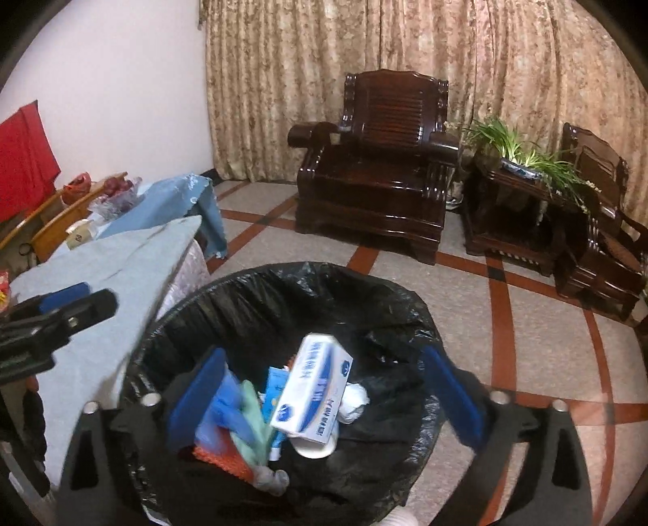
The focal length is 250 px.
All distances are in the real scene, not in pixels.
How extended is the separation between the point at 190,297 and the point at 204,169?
2.569m

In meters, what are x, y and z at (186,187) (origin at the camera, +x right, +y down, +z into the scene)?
(-0.608, -0.392, 0.926)

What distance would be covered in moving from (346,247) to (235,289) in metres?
1.037

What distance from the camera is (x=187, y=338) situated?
29.9cm

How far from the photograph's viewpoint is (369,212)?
118.3 cm

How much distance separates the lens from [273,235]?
4.784 ft

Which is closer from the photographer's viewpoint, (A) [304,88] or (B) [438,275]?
(B) [438,275]

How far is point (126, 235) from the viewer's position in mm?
529

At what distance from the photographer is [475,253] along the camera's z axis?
123.6 centimetres

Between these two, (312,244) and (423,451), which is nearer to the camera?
(423,451)

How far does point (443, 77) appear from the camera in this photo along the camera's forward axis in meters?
1.149

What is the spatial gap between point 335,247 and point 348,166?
1.634 feet

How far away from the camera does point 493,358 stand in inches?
29.26

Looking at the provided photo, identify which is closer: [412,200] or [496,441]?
[496,441]

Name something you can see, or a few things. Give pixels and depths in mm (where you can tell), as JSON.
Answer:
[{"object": "dark side table", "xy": [522, 218], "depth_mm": 1341}, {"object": "white wall", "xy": [121, 81]}, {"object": "patterned beige curtain", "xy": [405, 60]}, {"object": "bin", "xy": [251, 291], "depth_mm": 340}, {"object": "green potted plant", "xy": [526, 155]}]

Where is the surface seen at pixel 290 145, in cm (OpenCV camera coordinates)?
(-17.4, -68.1, 116.9)

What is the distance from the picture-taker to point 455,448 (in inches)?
19.36

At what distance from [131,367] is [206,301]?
142 mm
